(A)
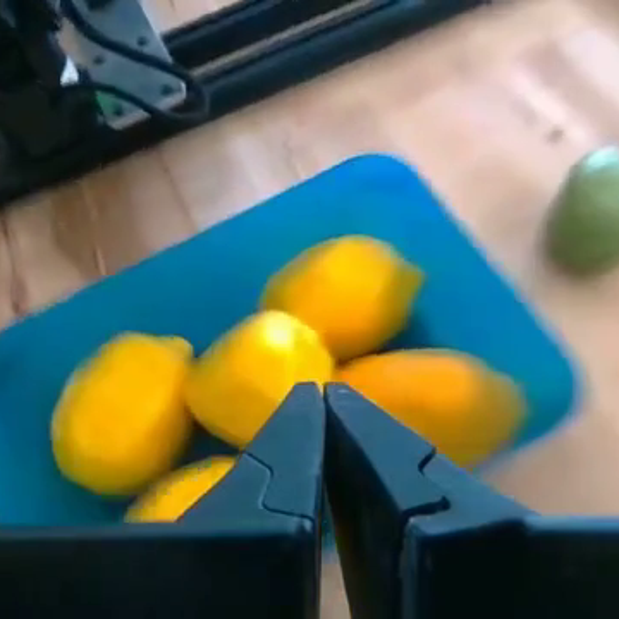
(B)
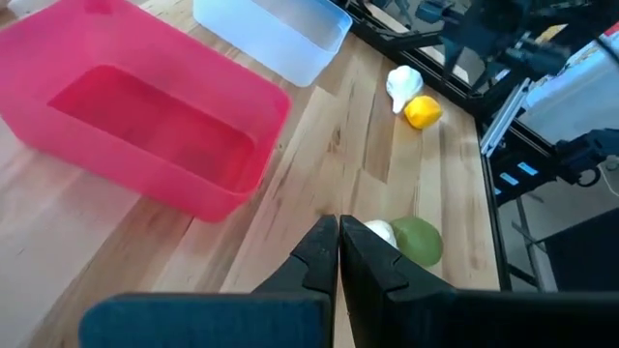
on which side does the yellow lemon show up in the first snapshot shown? left
